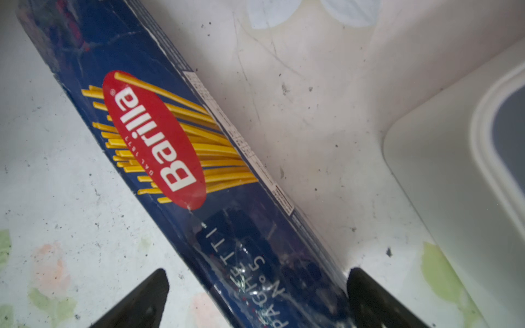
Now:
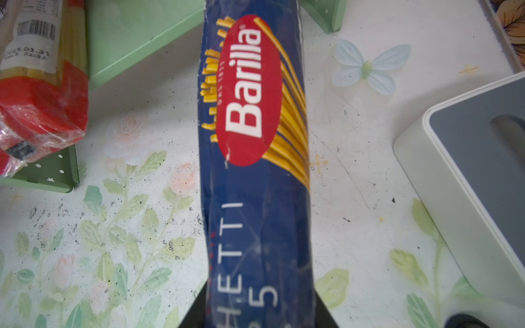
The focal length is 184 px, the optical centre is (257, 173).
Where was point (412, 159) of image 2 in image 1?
[427, 191]
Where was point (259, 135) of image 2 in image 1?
moved
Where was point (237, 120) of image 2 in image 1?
moved
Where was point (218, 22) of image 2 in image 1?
moved
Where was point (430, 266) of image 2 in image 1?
out of view
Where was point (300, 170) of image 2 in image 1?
moved
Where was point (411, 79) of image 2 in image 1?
out of view
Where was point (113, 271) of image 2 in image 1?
out of view
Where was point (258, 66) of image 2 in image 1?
moved
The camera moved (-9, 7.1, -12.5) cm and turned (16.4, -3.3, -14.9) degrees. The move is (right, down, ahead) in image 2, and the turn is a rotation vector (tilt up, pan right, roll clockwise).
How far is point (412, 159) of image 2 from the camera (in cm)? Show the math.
Same point in image 1: (427, 191)
Lens distortion: small
With the camera's turn undone = (427, 191) rotated by (-16.4, 3.3, 14.9) degrees = (450, 304)
Disparity in y = 304 − 159 = 145 px
Pixels from centre = 304 − 173 = 131 px
Depth = (focal length × move down − pixels from centre × move ahead) ÷ disparity = (184 × 7.1 − 131 × (-12.5)) ÷ 145 = (1306.4 − (-1637.5)) ÷ 145 = 2943.9 ÷ 145 = 20.3 cm
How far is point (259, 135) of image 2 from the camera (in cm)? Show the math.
Same point in image 1: it moved, so can't triangulate
Depth by eye ≈ 6.5 cm
